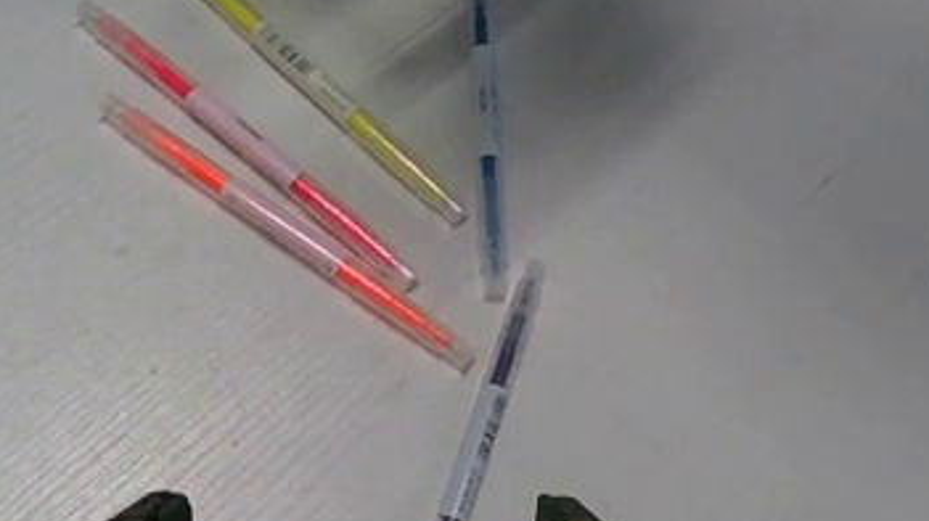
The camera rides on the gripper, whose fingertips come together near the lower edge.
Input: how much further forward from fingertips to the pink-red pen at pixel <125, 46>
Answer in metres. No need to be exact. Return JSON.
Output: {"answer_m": 0.25}
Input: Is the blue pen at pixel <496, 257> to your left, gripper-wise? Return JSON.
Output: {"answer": false}
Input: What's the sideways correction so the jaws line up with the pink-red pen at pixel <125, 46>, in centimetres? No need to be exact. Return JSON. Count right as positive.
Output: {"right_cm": -9}
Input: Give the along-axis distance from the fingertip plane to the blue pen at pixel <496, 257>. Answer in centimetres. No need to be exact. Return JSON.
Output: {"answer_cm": 19}
